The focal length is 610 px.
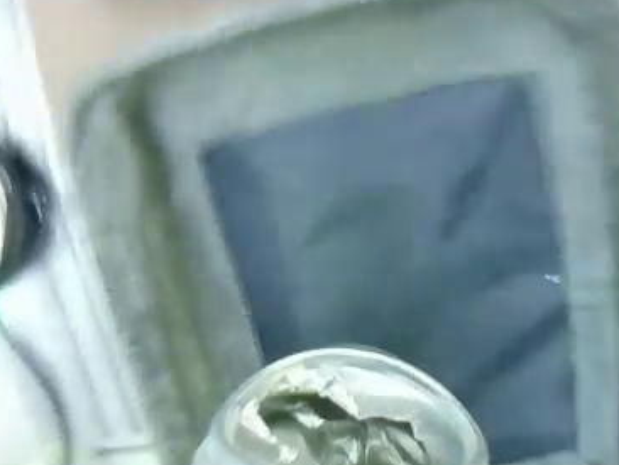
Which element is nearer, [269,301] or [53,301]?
[269,301]

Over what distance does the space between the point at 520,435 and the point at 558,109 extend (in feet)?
0.584

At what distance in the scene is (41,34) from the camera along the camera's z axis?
307 millimetres

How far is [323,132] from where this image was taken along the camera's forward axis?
0.292 meters

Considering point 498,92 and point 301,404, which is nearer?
point 301,404

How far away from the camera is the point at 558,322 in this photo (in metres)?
0.296

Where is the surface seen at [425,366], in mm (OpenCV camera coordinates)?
(60, 70, 311)

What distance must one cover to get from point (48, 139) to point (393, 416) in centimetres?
43.1

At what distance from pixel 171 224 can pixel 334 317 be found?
0.314ft

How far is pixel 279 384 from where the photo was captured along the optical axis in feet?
0.417

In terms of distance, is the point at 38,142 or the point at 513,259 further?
the point at 38,142

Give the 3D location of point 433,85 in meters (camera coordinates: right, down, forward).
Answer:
(0.057, -0.070, 0.280)

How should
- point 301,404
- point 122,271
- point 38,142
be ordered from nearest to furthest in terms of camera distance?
point 301,404
point 122,271
point 38,142

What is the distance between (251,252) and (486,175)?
0.402 ft

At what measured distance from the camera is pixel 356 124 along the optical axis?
11.40 inches

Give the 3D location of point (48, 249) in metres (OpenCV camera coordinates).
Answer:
(-0.219, 0.011, 0.482)

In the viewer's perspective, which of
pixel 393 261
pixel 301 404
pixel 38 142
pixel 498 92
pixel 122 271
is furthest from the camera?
pixel 38 142

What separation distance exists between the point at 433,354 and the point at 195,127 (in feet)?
0.545

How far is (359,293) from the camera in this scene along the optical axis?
0.308 metres

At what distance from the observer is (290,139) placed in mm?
294

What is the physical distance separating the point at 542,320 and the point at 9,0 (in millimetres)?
465

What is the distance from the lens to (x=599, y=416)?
302 mm

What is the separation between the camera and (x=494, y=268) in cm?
29.5
